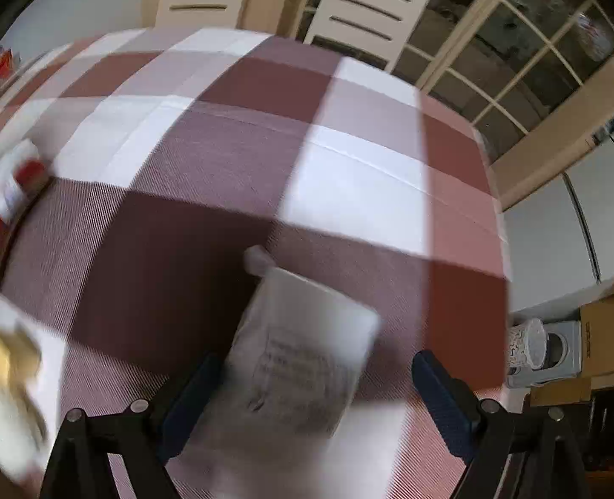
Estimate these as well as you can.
nearer to lens (point [425, 447] / point [334, 88]):
point [425, 447]
larger camera distance point [489, 211] or point [361, 67]:
point [361, 67]
camera distance point [228, 133] minus point [125, 320] (centimetres):
7
